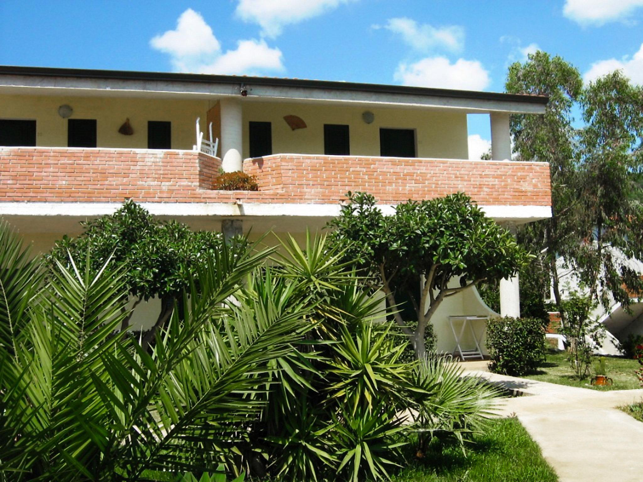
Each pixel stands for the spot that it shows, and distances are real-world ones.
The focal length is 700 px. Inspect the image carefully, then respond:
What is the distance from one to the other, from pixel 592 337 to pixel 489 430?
8180 mm

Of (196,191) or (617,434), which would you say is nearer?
(617,434)

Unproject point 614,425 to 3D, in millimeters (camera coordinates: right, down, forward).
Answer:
(3872, 2434, 9250)

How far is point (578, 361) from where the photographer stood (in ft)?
49.0

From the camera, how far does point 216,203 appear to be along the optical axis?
1363 centimetres

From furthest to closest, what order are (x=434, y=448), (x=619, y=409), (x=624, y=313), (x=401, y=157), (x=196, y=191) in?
1. (x=624, y=313)
2. (x=401, y=157)
3. (x=196, y=191)
4. (x=619, y=409)
5. (x=434, y=448)

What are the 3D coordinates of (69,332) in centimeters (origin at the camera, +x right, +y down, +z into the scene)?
(-149, 54, 413)

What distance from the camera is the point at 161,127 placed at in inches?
675

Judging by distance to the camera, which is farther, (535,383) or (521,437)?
(535,383)

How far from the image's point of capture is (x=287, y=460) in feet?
20.1

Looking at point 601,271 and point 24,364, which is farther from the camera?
point 601,271

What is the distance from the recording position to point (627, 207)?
74.4ft

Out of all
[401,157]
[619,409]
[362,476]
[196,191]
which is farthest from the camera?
[401,157]

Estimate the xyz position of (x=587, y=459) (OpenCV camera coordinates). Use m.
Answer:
(2.88, 2.36, 7.59)

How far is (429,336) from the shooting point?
1728 cm

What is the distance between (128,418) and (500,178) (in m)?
13.2

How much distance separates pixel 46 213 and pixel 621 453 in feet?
33.8

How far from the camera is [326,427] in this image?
250 inches

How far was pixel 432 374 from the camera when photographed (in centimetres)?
722

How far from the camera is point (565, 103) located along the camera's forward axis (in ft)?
83.8

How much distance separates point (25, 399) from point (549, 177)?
14.1 meters

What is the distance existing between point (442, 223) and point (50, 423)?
834 cm

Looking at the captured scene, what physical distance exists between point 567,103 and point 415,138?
9948 millimetres
